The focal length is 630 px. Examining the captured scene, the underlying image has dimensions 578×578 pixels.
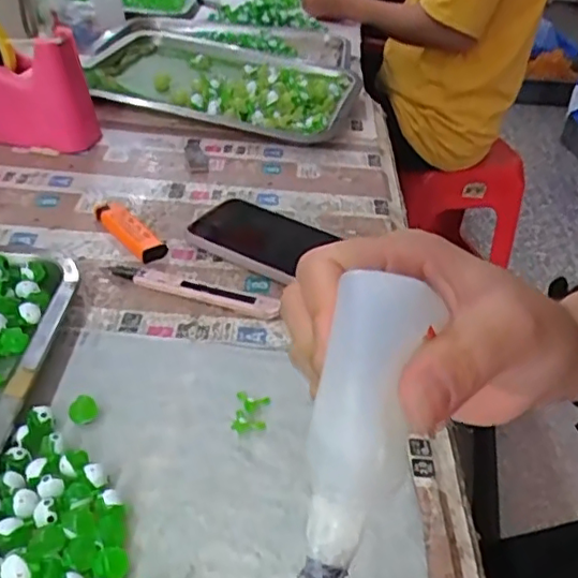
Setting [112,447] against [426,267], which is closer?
[426,267]

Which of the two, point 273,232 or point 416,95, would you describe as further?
point 416,95

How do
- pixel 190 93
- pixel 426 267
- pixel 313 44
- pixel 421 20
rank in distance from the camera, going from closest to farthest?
pixel 426 267 → pixel 190 93 → pixel 313 44 → pixel 421 20

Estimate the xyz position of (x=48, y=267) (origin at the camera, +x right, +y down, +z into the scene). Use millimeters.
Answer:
(-176, -16, 464)

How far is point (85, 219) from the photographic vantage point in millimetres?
553

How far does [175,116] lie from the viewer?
694 millimetres

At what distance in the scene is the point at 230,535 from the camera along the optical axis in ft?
1.027

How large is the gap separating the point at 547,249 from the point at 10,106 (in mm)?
1988

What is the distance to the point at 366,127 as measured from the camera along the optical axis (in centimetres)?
76.4

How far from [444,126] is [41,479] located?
110.8cm

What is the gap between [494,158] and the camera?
4.579 feet

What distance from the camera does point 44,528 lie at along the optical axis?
297 millimetres

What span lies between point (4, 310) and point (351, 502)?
32.4cm

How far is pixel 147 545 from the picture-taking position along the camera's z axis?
30.5 cm

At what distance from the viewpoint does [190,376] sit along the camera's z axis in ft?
1.315

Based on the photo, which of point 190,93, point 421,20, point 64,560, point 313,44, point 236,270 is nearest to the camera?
point 64,560

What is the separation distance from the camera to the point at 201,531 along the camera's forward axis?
31.4 cm

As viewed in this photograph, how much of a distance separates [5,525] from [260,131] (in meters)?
0.499

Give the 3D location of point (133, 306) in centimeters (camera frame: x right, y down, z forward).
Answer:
(-11.3, 1.3, 45.8)

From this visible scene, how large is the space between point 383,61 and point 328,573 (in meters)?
1.297

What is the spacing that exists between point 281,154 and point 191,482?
1.367ft

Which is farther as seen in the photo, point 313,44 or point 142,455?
point 313,44

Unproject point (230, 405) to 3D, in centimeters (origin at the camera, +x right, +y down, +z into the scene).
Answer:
(-3.6, 7.1, 38.3)
